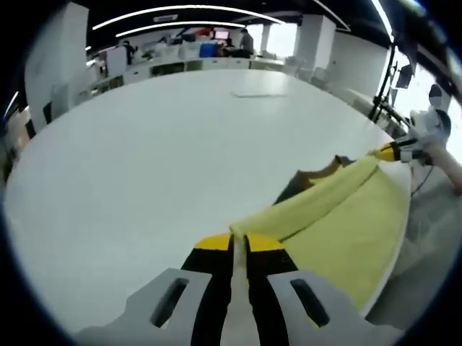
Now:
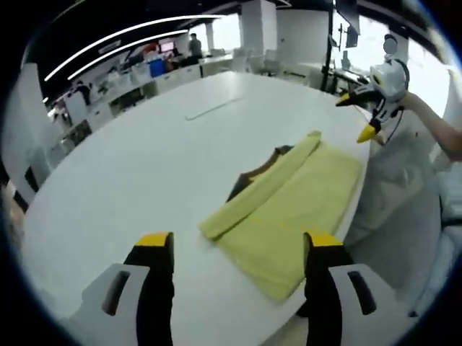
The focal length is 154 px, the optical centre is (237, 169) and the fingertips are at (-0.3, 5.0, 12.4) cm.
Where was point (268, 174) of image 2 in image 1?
[332, 182]
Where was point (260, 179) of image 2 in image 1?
[323, 185]
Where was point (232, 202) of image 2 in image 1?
[290, 202]
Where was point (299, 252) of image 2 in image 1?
[363, 289]
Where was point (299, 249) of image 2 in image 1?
[364, 286]
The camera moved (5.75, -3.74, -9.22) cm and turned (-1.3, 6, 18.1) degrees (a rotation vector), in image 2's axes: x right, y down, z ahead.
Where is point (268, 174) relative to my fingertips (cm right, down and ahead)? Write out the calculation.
In image 1: (332, 182)
Lens distortion: too large to triangulate
Depth ≈ 30.4 cm
Right of the camera ≈ 6.4 cm
Down from the camera ≈ 0.9 cm
From the fingertips = (right, down, depth) − fingertips = (6.4, 0.9, 30.4) − (-0.3, 5.0, 12.4) = (6.7, -4.1, 18.0) cm
Would closing now pinch that exact spot? no
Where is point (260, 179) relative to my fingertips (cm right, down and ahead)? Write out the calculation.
In image 1: (323, 185)
Lens distortion: too large to triangulate
Depth ≈ 29.3 cm
Right of the camera ≈ 4.5 cm
Down from the camera ≈ 2.0 cm
From the fingertips = (right, down, depth) − fingertips = (4.5, 2.0, 29.3) − (-0.3, 5.0, 12.4) = (4.8, -3.0, 16.9) cm
Would closing now pinch that exact spot? no
